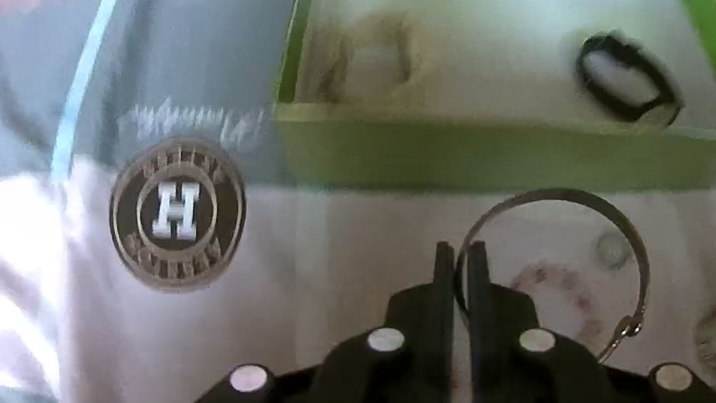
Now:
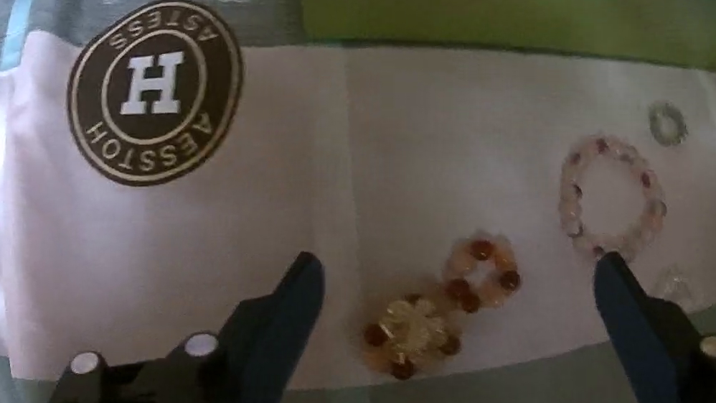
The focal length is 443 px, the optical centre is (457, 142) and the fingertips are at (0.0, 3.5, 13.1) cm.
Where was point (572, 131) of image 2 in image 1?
[516, 261]
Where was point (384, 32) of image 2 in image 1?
[358, 180]
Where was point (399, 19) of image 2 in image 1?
[369, 174]
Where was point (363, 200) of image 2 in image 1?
[335, 317]
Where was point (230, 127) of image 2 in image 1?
[235, 251]
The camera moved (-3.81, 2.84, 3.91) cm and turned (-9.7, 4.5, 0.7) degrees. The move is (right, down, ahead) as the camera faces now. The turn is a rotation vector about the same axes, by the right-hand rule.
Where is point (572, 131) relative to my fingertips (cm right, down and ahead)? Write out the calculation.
In image 1: (516, 261)
Lens distortion: small
Corrected for the turn = (516, 261) rotated by (9.7, -4.5, -0.7) degrees = (481, 182)
Disparity in x = 481 − 572 = -91 px
Pixels from centre = 481 − 457 = 24 px
Depth = (focal length × move right − pixels from centre × move ahead) / disparity = (443 × (-3.81) − 24 × 3.91) / (-91) = (-1687.83 − 93.84) / (-91) = -1781.67 / (-91) = 19.6 cm
Right of the camera = (x − centre x) × depth / focal length = (572 − 457) × 19.6 / 443 = 5.1 cm
Down from the camera = (y − centre y) × depth / focal length = (131 − 142) × 19.6 / 443 = -0.5 cm
Offset = (right, down, depth) − fingertips = (5.1, -0.5, 19.6) − (0.0, 3.5, 13.1) = (5.1, -4.0, 6.5) cm
Between the fingers? no
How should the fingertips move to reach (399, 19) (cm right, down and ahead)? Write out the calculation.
In image 1: (369, 174)
Lens distortion: small
Corrected for the turn = (369, 174) rotated by (9.7, -4.5, -0.7) degrees = (332, 100)
Disparity in y = 100 − 19 = 81 px
Pixels from centre = 100 − 142 = -42 px
Depth = (focal length × move down − pixels from centre × move ahead) / disparity = (443 × 2.84 − (-42) × 3.91) / 81 = (1258.12 − (-164.22)) / 81 = 1422.34 / 81 = 17.6 cm
Right of the camera ≈ -2.4 cm
Down from the camera ≈ -5.1 cm
Offset = (right, down, depth) − fingertips = (-2.4, -5.1, 17.6) − (0.0, 3.5, 13.1) = (-2.4, -8.6, 4.5) cm
Between the fingers? no
